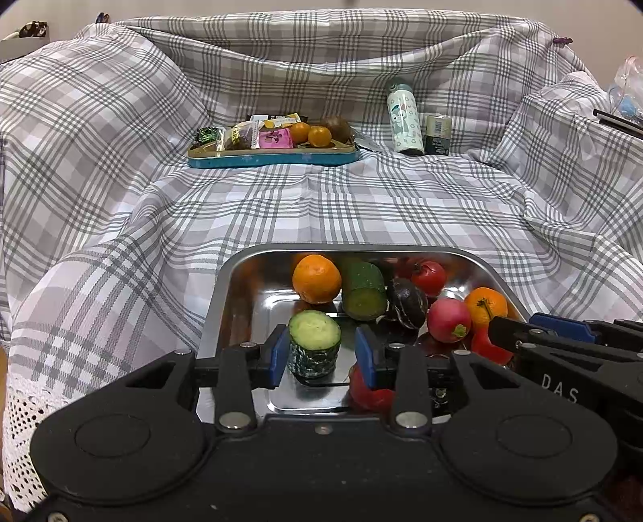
Give me the range from the camera to the spot at pixel column 517, row 312. I need it in cm.

21.9cm.

Which is the far one, the spot at pixel column 220, row 260 or the spot at pixel column 543, row 213?

The spot at pixel column 543, row 213.

Give me the range from the camera to the spot at pixel column 163, row 249. I need it in cm.

26.1cm.

Need to know if the spot at pixel column 304, row 113 is further from the camera than the spot at pixel column 359, row 221.

Yes.

Distance of the spot at pixel column 163, row 249 relative to the spot at pixel column 457, row 361? I need it in cm.

26.7cm.

